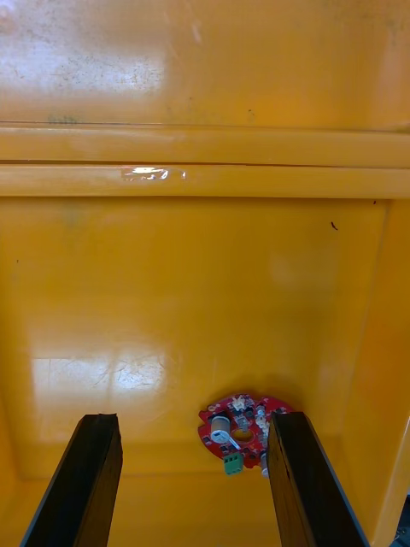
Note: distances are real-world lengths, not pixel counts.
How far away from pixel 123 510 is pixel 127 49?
1.183 ft

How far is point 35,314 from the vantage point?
255 millimetres

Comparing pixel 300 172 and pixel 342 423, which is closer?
pixel 300 172

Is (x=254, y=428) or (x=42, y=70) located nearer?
(x=42, y=70)

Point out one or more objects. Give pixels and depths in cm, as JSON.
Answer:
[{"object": "circuit board", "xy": [241, 431], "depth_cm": 29.4}]

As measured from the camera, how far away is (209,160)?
16.1 centimetres

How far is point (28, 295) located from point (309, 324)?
0.217 metres

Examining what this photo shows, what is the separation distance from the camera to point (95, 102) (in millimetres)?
207

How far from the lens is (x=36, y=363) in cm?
27.1

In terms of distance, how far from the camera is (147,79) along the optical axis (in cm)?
20.4

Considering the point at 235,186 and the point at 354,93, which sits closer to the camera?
the point at 235,186

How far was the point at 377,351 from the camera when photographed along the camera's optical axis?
0.253 meters

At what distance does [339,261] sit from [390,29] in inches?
5.82

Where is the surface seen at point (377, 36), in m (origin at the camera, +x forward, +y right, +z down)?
(0.201, 0.110, -0.139)

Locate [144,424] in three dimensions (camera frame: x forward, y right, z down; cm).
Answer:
(29.6, -4.6, 14.1)

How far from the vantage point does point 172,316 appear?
0.260m

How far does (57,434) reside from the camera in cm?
29.8

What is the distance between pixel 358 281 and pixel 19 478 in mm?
359
